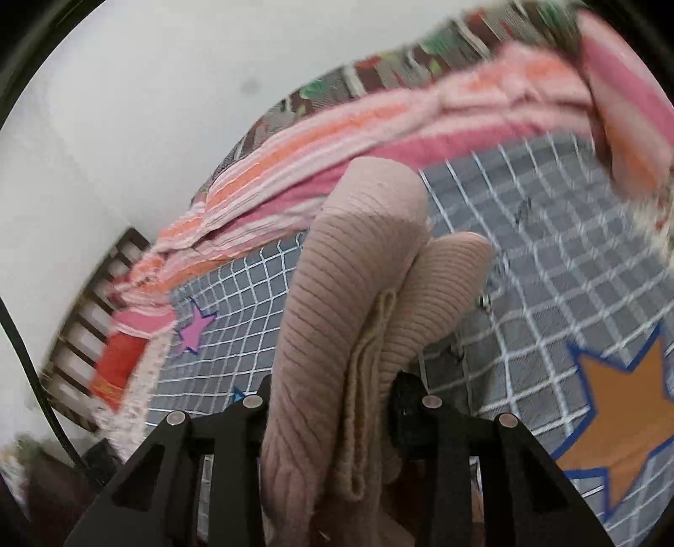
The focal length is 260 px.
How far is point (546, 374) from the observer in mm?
163

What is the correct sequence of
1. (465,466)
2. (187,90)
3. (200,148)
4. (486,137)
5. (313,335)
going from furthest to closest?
(200,148) > (187,90) > (486,137) > (313,335) > (465,466)

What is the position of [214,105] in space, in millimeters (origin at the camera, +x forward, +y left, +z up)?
(516, 348, 494)

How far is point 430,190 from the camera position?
346 millimetres

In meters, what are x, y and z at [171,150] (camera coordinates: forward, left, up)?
(0.637, 0.565, 0.454)

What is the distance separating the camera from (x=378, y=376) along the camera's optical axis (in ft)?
0.27

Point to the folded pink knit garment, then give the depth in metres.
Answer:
(350, 295), 0.078 metres

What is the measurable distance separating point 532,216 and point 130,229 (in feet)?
5.02

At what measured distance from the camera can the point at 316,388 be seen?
69 millimetres

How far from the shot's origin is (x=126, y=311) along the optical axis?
0.76 m

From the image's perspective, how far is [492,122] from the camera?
11.08 inches

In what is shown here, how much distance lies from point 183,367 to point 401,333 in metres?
0.56

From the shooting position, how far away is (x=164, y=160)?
66.8cm

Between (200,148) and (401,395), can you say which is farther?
(200,148)

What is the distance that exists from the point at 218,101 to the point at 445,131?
584mm

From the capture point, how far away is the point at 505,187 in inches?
11.82

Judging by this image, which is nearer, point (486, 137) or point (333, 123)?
point (486, 137)

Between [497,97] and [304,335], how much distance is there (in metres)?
0.43

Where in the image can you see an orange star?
(619,425)
